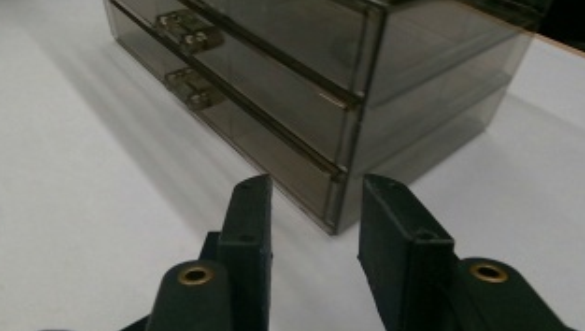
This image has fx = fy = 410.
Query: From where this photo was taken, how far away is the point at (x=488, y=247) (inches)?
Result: 7.3 inches
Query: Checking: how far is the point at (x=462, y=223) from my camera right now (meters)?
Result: 0.195 meters
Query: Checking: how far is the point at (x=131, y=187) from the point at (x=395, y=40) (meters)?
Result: 0.141 meters
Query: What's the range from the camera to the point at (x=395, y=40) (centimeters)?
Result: 12.6 centimeters
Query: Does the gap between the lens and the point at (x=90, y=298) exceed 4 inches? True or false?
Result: True
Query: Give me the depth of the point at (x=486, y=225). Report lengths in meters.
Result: 0.196 meters
